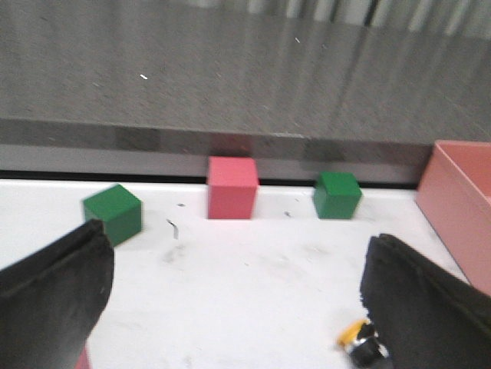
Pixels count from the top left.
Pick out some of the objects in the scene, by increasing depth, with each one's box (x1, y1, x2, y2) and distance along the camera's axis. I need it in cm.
1. yellow and black object: [337, 319, 387, 367]; 35.1 cm
2. green block: [83, 184, 142, 246]; 41.4 cm
3. red block: [207, 157, 259, 219]; 46.2 cm
4. pink box: [416, 141, 491, 295]; 48.7 cm
5. green block: [313, 171, 362, 219]; 49.3 cm

